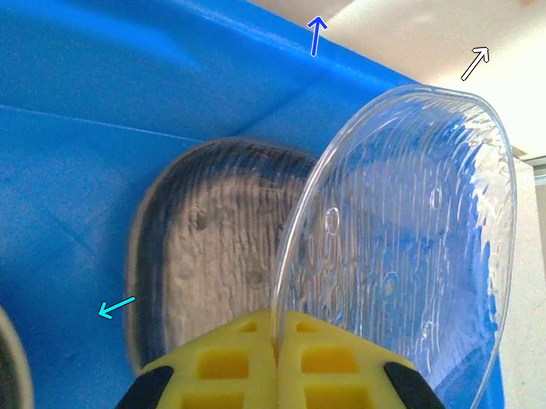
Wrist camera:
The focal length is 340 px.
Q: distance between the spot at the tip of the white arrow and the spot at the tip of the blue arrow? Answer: Approximately 15 centimeters
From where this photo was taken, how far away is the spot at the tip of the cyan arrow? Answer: Approximately 15 centimeters
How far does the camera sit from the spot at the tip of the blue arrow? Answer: Approximately 25 centimeters
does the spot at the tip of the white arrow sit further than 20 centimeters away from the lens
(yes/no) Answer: Yes
